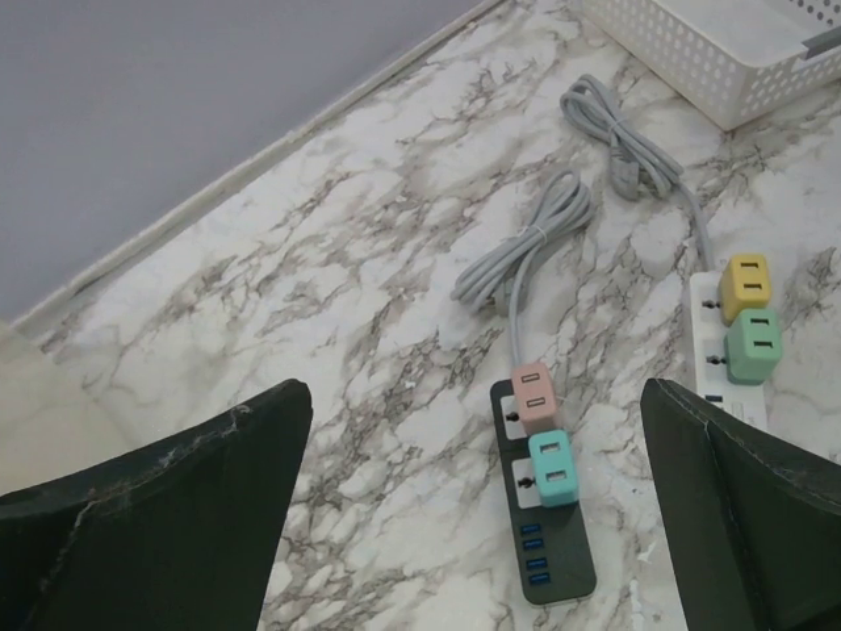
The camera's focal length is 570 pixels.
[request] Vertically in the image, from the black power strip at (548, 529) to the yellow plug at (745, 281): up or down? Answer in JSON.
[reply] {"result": "up"}
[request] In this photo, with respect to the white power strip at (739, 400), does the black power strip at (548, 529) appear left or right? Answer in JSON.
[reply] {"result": "left"}
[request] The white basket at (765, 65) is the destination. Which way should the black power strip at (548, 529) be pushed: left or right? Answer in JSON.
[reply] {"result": "right"}
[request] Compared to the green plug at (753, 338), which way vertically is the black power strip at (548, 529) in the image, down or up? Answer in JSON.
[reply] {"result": "down"}
